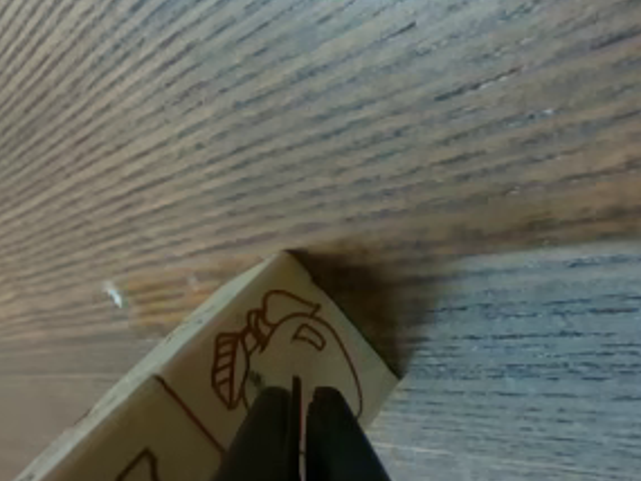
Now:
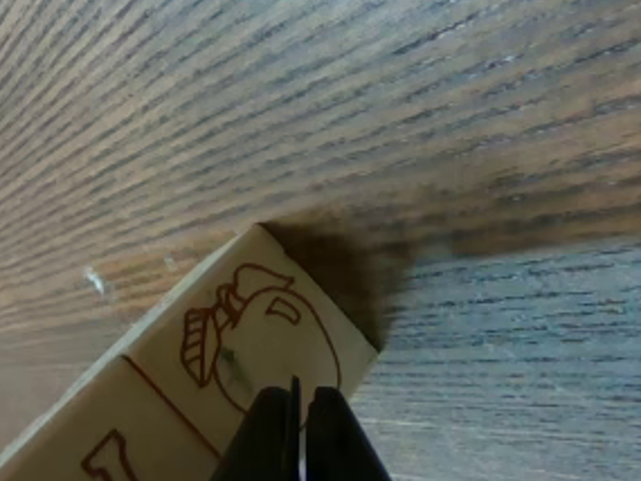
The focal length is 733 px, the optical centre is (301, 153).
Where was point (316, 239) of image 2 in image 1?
[343, 269]
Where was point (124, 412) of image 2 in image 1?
[157, 432]
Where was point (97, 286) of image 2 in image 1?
[116, 301]
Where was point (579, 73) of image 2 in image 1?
[615, 129]
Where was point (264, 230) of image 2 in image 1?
[292, 257]
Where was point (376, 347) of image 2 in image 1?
[397, 375]
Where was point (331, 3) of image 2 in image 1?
[377, 48]
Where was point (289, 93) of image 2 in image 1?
[327, 129]
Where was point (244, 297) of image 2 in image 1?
[272, 323]
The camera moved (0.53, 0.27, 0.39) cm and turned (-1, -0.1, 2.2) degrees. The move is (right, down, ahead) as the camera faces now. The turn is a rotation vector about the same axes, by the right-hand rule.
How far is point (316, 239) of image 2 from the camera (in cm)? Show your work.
Same point in image 1: (343, 269)
Lens distortion: small
With the camera's turn undone = (343, 269) rotated by (1, 0.1, -2.2) degrees = (348, 254)
Parallax in x = 348 - 316 = 32 px
Pixels from centre = 348 - 301 = 47 px
Depth = (focal length * move right - pixels from centre * move ahead) / parallax = (733 * 0.53 - 47 * 0.39) / 32 = (388.49 - 18.33) / 32 = 370.16 / 32 = 11.6 cm
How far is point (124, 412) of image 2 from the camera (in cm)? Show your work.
Same point in image 1: (157, 432)
Lens distortion: small
With the camera's turn undone = (157, 432) rotated by (1, 0.1, -2.2) degrees = (170, 423)
Parallax in x = 170 - 124 = 46 px
Pixels from centre = 170 - 301 = -131 px
Depth = (focal length * move right - pixels from centre * move ahead) / parallax = (733 * 0.53 - (-131) * 0.39) / 46 = (388.49 - (-51.09)) / 46 = 439.58 / 46 = 9.6 cm
